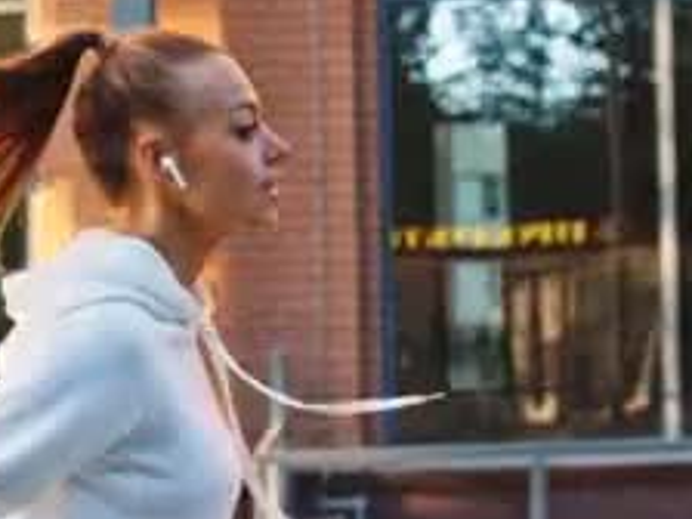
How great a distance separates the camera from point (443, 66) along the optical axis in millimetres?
14432

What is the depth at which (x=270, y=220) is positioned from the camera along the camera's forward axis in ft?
10.7

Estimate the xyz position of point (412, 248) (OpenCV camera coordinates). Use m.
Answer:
(0.35, -0.06, 14.44)

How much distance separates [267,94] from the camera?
14.2 m

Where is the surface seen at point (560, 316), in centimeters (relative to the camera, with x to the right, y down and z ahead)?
(113, 30, 1440)

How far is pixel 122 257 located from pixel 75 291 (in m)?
0.07

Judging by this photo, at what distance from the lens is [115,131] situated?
3.18 m

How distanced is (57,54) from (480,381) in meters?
11.1

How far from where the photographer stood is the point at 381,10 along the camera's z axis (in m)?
14.4

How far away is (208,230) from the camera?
3.17 metres

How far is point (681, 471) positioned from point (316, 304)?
6.72 feet

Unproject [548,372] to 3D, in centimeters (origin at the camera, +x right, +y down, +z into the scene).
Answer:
(106, 59, 1437)

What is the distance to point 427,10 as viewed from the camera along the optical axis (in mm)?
14438

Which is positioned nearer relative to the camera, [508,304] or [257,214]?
[257,214]

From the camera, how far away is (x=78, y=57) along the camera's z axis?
10.9 feet

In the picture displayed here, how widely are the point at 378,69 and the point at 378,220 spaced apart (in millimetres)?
788

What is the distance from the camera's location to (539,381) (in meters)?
14.3

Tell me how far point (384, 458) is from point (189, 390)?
8.83m

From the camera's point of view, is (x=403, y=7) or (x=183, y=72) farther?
(x=403, y=7)

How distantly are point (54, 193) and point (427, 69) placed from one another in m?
2.17

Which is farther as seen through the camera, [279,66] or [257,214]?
[279,66]
